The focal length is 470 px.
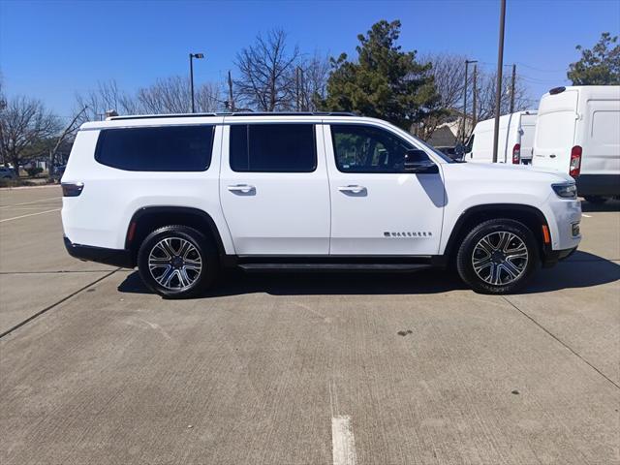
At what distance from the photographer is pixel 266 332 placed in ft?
14.0

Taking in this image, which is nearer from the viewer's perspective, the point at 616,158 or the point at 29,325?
the point at 29,325

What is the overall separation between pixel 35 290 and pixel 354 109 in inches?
880

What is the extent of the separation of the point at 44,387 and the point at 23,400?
0.19m

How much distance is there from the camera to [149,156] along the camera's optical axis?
16.8ft

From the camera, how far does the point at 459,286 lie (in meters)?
5.53

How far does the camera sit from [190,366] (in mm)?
3666

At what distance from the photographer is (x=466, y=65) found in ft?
111

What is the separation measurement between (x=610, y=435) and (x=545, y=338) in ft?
4.50

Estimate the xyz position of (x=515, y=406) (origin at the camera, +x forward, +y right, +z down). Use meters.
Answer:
(3.03, 1.31, 1.11)

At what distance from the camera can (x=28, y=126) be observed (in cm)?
4616

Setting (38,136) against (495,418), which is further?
(38,136)

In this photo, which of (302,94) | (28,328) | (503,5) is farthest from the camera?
(302,94)

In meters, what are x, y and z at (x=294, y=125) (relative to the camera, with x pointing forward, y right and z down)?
(5.10, -0.17, -1.15)

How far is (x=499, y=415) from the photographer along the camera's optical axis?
2936mm

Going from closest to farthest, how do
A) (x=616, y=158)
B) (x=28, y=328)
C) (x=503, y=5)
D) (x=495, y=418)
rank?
(x=495, y=418), (x=28, y=328), (x=616, y=158), (x=503, y=5)

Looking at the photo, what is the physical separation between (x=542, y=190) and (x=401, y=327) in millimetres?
2181

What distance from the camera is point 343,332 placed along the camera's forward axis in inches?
166

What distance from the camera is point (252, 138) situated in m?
5.08

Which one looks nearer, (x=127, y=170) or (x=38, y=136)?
(x=127, y=170)

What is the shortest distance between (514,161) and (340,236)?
12.4 metres

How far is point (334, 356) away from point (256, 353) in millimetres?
642

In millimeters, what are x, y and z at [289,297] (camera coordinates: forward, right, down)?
(5207, -229, 718)
